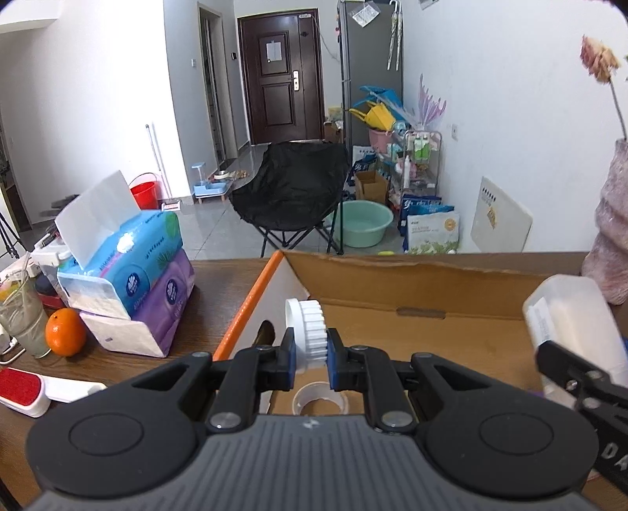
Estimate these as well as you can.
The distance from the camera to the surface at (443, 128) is 62 inches.
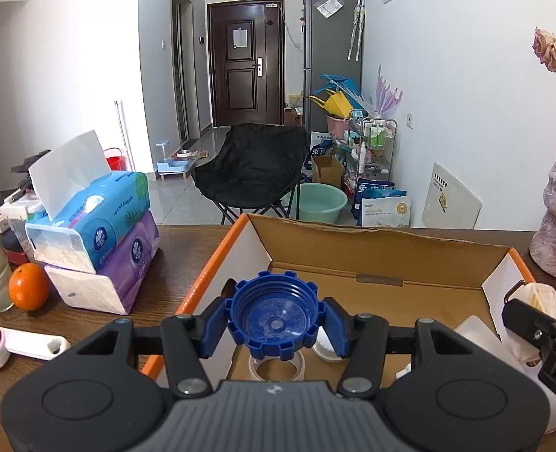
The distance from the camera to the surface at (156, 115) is 97 inches.
